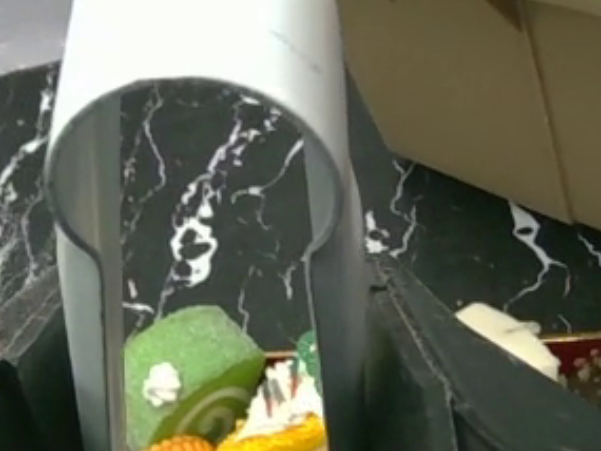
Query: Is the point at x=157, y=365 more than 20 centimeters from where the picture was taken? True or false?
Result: True.
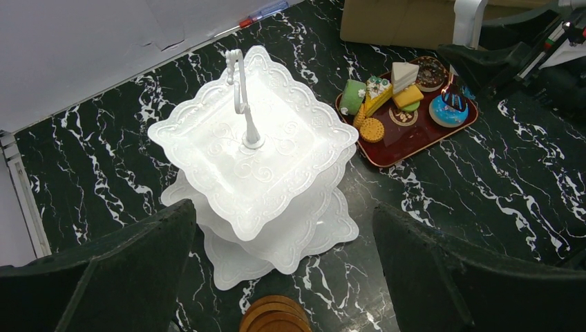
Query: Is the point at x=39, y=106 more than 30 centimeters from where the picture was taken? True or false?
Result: True.
